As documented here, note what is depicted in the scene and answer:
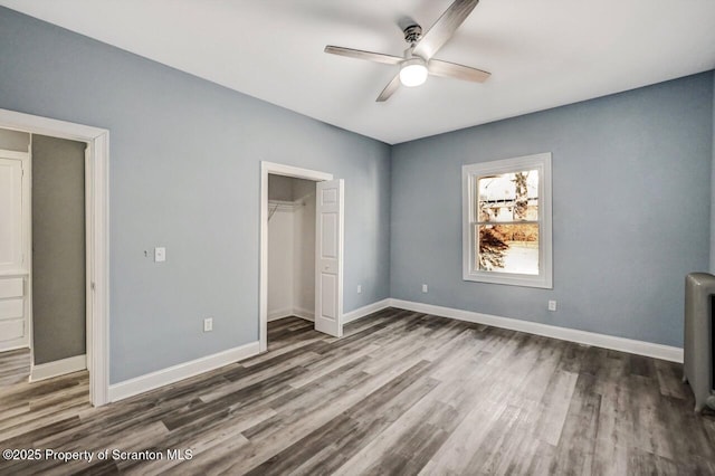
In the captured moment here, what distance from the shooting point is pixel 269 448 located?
194 cm

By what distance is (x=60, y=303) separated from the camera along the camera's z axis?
3025 millimetres

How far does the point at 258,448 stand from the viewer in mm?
1946

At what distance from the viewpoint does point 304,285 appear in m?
4.96

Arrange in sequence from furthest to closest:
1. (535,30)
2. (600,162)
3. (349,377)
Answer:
(600,162)
(349,377)
(535,30)

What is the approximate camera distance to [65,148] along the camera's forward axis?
3031mm

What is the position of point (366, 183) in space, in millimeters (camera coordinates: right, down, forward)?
(158, -901, 5090)

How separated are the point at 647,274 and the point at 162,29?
5131 mm

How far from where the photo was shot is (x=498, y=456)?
6.16ft

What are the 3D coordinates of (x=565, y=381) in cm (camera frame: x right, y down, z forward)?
(192, 132, 281)

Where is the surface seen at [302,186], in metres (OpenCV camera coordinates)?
(-0.89, -0.84, 4.94)

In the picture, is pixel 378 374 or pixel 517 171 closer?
pixel 378 374

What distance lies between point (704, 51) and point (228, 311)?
16.5ft

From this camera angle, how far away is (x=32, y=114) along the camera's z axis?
2.16 metres

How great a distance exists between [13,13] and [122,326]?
7.71 ft

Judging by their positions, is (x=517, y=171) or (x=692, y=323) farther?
(x=517, y=171)

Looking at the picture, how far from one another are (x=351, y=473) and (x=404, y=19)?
2.96 m

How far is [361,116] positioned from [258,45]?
1.81 metres

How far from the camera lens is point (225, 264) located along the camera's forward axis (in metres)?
3.22

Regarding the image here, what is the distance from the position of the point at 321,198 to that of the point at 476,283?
8.54ft

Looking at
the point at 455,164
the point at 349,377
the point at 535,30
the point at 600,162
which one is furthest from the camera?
the point at 455,164

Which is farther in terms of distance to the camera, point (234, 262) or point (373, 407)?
point (234, 262)

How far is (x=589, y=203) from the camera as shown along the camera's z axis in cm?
366
